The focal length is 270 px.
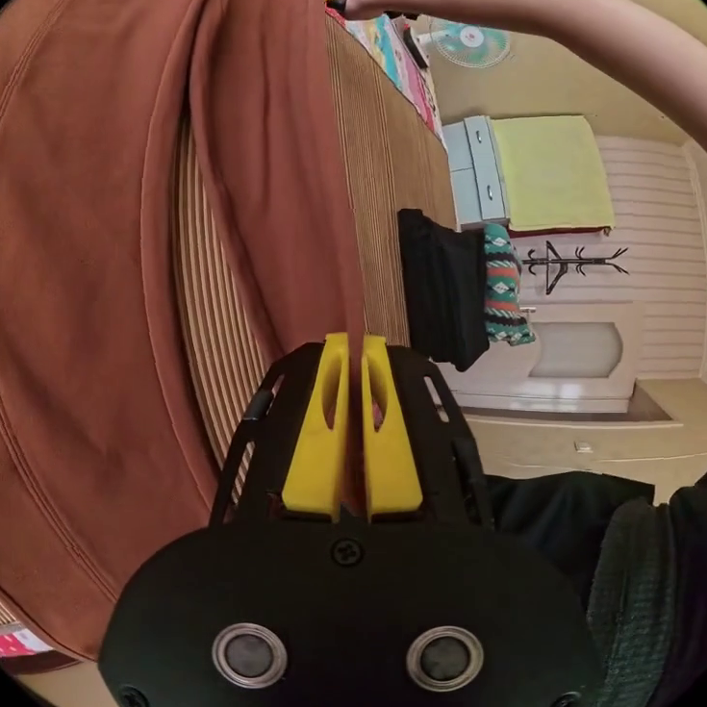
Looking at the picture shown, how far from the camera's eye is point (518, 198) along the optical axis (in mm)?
1614

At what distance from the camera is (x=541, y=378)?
2.259 metres

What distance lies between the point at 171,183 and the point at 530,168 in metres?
2.394

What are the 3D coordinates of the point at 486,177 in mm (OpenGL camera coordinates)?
(978, 1292, -1585)

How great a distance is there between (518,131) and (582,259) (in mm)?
1179

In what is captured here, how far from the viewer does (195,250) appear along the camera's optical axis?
0.581 feet

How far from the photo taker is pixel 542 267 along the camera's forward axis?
1889 mm

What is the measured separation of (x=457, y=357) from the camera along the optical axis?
55.6cm

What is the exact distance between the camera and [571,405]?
84.55 inches

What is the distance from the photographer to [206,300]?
0.191 metres

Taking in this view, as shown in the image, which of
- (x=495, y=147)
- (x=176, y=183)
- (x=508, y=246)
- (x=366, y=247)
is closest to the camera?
(x=176, y=183)

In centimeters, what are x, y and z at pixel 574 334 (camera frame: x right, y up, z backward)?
(206.0, 15.7, -200.3)

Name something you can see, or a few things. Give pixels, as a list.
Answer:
- brown pants (67, 255)

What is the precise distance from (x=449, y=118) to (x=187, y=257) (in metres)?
2.402

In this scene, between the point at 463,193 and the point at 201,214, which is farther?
the point at 463,193

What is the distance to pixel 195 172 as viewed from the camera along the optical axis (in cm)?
16.5

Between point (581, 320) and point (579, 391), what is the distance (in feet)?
2.345

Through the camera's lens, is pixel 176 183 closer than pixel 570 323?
Yes
